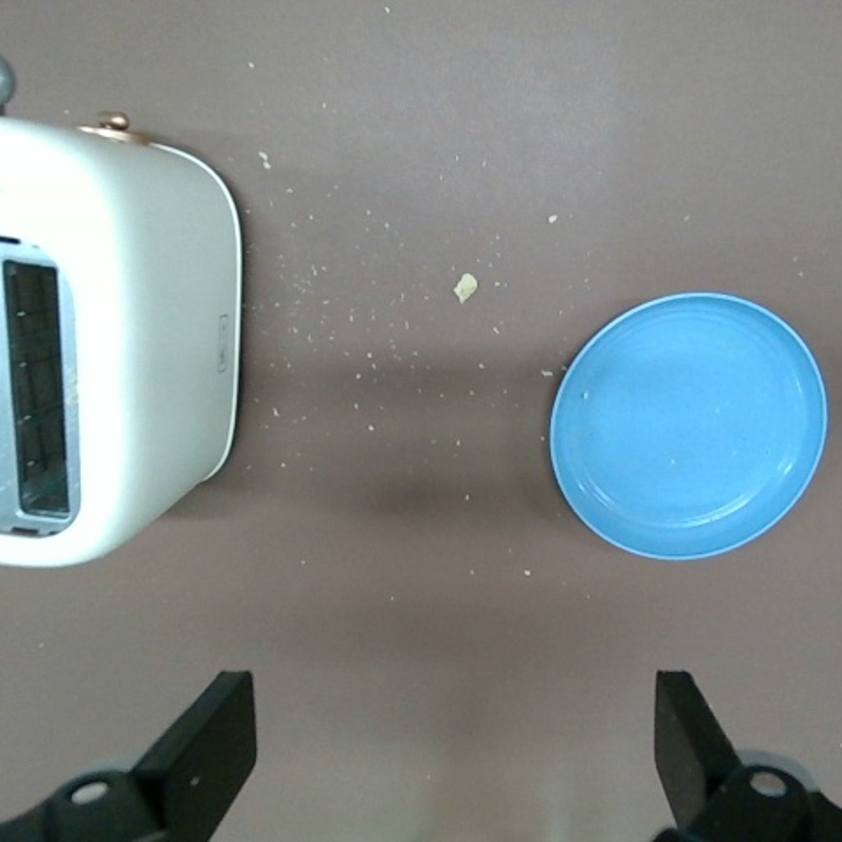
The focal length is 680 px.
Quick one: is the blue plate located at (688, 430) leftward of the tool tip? no
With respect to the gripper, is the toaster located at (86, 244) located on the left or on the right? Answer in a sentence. Relative to the gripper, the toaster located at (86, 244) is on the left.
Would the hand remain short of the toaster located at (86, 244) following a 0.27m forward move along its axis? no
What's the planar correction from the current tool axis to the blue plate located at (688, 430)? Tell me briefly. Shift 149mm to the right and 31mm up.
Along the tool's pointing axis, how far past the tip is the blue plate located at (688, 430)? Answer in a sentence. The blue plate located at (688, 430) lies ahead of the gripper tips, along the gripper axis, by 342mm.
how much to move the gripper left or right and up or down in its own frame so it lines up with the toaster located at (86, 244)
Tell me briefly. Move the gripper 179mm to the left and 133mm up.
